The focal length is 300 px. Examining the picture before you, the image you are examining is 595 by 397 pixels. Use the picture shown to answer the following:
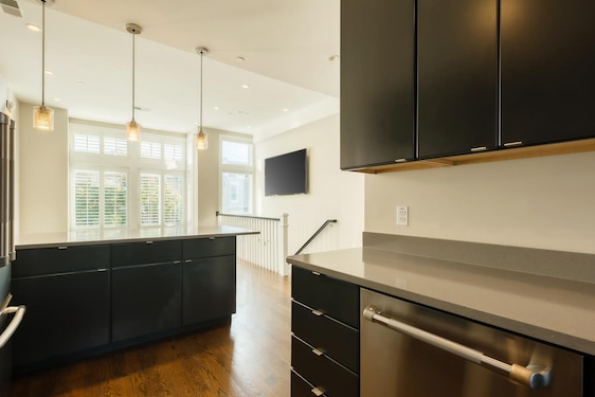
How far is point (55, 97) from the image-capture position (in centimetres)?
494

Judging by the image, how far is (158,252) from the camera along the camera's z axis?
101 inches

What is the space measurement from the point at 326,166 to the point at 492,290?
13.4ft

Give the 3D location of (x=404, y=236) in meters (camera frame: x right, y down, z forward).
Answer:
(0.64, 0.23, 1.81)

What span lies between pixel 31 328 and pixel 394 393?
244 centimetres

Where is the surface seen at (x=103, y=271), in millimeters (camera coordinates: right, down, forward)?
(-1549, 584, 2288)

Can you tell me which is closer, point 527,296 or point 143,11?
point 527,296

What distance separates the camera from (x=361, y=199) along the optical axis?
14.6 ft

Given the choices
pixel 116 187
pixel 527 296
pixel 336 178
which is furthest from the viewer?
pixel 116 187

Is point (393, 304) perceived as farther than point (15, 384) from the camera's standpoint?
No

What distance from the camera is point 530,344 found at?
0.81 m

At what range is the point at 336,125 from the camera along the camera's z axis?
487cm

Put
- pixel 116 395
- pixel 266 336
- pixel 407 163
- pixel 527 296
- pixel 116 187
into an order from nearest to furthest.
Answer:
1. pixel 527 296
2. pixel 407 163
3. pixel 116 395
4. pixel 266 336
5. pixel 116 187

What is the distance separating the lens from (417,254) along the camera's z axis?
5.67ft

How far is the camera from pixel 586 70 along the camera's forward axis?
99cm

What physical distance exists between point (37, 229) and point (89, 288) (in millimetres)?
4624

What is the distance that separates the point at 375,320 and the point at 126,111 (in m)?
6.26

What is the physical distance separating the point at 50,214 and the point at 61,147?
131 centimetres

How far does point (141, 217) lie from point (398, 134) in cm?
691

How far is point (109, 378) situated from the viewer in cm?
205

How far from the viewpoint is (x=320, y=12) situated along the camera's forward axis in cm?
216

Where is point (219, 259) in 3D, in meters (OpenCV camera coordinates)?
(-0.78, 0.62, 2.92)
